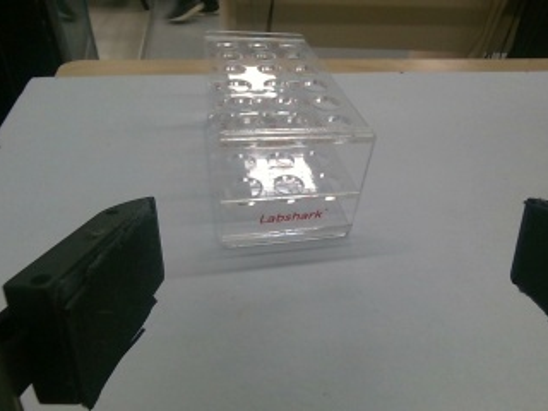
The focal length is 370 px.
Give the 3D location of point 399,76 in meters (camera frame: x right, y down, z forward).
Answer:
(0.154, -0.158, 0.445)

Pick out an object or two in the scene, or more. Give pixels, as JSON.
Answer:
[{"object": "clear plastic rack", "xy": [283, 144]}]

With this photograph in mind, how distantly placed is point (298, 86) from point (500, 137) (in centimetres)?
23.5

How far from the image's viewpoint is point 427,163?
301 millimetres

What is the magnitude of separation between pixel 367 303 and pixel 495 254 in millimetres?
99

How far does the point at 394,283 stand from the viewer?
20.5 cm

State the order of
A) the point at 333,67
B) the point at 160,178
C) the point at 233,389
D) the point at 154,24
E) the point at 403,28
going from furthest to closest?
1. the point at 154,24
2. the point at 403,28
3. the point at 333,67
4. the point at 160,178
5. the point at 233,389

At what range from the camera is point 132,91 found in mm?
364

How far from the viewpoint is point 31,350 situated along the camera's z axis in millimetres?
60

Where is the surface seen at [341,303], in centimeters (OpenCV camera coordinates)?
(3.6, 5.1, 19.3)

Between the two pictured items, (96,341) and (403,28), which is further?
(403,28)

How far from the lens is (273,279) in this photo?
0.663 ft

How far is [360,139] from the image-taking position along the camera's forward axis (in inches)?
7.33

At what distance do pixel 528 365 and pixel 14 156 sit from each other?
34.2cm

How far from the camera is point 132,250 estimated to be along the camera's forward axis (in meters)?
0.08

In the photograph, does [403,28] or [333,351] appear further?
[403,28]

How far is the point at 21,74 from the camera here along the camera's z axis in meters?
1.15
